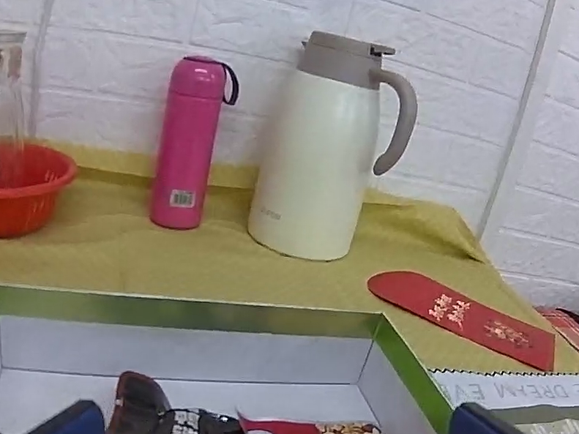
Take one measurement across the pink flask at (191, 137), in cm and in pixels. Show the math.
Physical span ≈ 20.0 cm
Opposite edges: (169, 228), (211, 59)
Apparent span = sqrt((211 - 169)^2 + (228 - 59)^2) = 174 px
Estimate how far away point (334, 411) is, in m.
0.394
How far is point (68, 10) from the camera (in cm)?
55.8
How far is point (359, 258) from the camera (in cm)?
67.5
